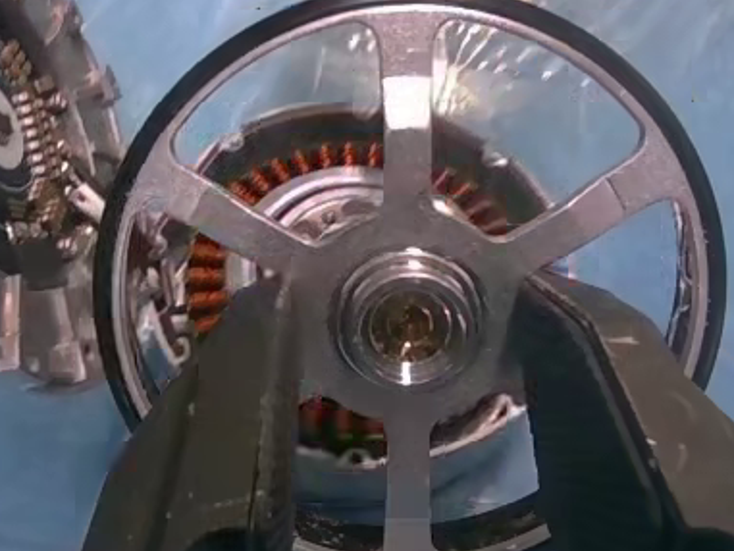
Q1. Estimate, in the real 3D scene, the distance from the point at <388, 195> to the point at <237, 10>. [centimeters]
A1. roughly 20.0 centimeters

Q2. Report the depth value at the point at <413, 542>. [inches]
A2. roughly 4.1 inches

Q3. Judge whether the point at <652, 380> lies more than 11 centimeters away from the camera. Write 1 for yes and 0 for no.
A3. 0

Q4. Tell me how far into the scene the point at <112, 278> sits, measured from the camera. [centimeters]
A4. roughly 10.2 centimeters

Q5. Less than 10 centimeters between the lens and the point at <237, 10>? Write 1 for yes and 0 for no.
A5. 0

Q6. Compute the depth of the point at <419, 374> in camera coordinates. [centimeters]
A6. roughly 9.7 centimeters

